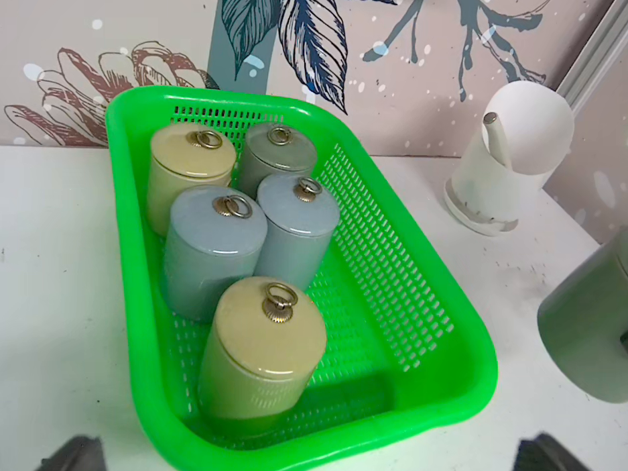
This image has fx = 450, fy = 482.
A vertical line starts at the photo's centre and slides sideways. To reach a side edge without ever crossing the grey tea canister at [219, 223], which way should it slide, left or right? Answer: Right.
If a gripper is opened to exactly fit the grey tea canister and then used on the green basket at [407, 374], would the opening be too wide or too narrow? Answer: Too narrow.
